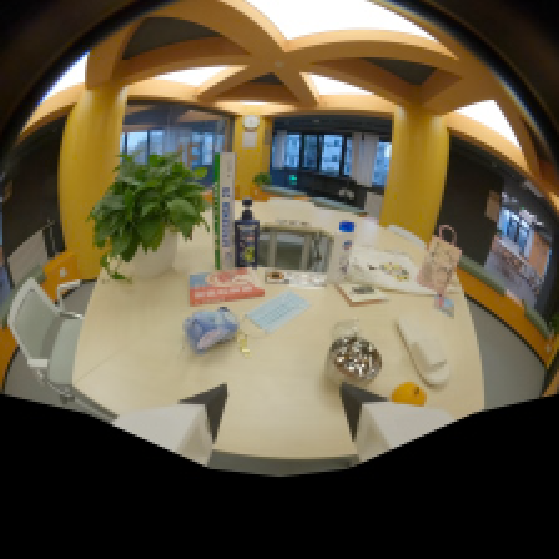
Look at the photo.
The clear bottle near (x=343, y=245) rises 8 inches from the table.
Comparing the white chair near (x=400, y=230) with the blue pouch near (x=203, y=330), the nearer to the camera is the blue pouch.
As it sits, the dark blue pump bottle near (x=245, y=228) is 9 inches tall.
